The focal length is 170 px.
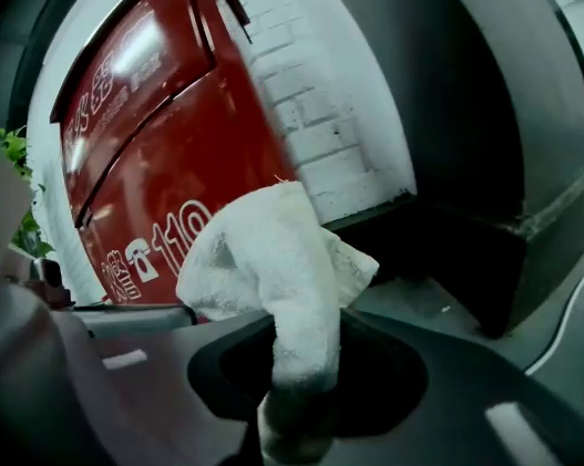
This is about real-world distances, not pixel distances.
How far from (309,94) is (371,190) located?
225 mm

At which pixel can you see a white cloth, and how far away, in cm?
[277, 260], 9.0 cm

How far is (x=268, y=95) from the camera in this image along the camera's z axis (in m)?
0.275

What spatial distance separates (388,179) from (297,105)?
22.9 centimetres

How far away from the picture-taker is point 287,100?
272 mm

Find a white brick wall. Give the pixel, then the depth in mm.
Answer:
[316, 114], 273 mm

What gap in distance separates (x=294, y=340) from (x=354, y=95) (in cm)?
37.1

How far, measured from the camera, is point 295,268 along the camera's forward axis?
0.087 m

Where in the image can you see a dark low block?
(536, 248)

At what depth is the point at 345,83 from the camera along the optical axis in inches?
9.38

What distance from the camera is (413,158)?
0.258 meters

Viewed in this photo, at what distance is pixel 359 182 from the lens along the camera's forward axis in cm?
29.9

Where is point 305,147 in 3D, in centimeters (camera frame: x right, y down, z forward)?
(2.3, -16.5, 29.9)

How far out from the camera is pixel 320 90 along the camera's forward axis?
0.830 ft

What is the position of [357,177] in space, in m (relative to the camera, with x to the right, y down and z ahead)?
(0.125, -0.108, 0.297)

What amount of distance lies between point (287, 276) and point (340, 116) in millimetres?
312

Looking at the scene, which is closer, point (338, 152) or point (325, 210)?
point (338, 152)

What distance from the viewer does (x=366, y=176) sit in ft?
0.959
